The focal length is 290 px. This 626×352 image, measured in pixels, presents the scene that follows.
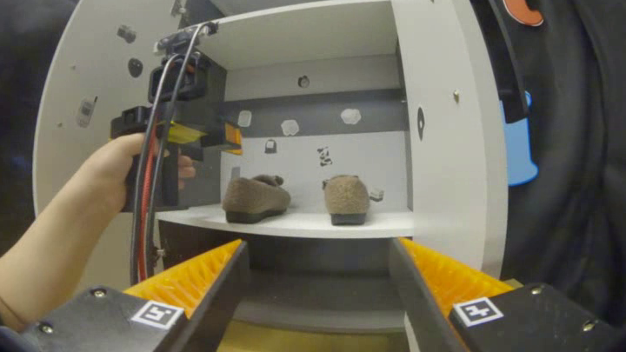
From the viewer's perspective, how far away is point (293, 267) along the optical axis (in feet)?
2.29

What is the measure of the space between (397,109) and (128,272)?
2.359 ft

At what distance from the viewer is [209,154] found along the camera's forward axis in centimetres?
70.5

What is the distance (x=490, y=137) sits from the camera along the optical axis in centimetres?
13.2

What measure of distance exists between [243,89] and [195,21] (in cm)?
26.5

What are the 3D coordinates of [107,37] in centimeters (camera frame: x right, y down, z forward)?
(-35.4, -24.2, 31.6)

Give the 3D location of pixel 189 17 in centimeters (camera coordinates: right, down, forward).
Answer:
(-31.0, -42.3, 52.5)

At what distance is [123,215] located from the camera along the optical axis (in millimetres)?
403

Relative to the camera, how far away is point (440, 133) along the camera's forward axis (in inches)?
8.90

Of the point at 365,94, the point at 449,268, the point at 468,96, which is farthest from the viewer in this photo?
the point at 365,94

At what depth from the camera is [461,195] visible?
17.9 cm

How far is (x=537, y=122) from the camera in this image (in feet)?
2.08

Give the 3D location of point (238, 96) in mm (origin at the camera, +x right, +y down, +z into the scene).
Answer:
(-217, -253, 747)

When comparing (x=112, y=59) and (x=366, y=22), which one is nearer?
(x=112, y=59)

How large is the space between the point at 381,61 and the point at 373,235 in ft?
1.69

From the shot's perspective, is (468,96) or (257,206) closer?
(468,96)

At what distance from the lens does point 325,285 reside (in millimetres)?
598

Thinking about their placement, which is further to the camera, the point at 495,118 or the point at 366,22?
the point at 366,22

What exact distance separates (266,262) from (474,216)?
647 millimetres

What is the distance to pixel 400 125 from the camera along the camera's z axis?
651 mm

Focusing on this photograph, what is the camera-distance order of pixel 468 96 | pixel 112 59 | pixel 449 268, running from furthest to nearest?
1. pixel 112 59
2. pixel 468 96
3. pixel 449 268

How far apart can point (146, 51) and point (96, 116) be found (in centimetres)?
19.2

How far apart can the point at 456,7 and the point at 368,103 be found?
54.8 centimetres
